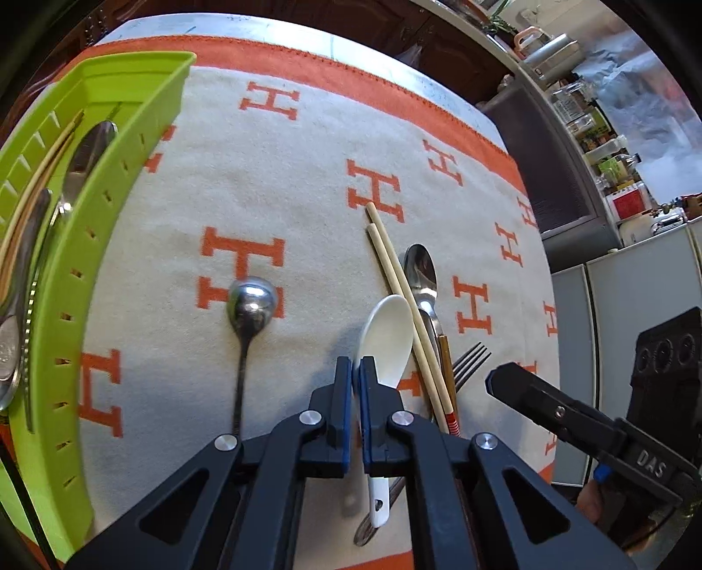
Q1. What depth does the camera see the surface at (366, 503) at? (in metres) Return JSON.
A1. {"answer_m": 0.131}

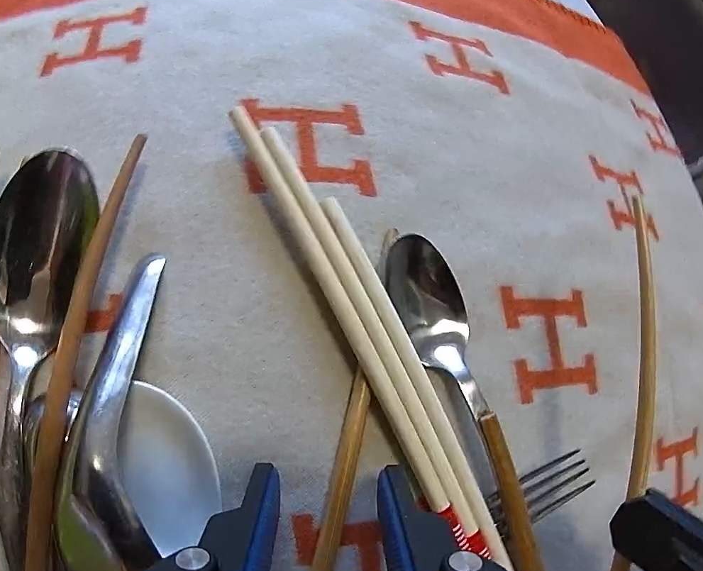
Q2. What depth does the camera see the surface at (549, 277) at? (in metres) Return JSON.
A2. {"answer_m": 0.169}

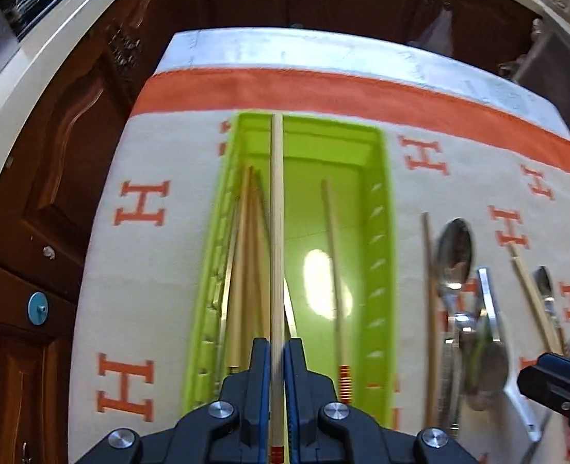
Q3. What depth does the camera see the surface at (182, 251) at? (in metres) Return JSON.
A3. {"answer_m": 0.233}

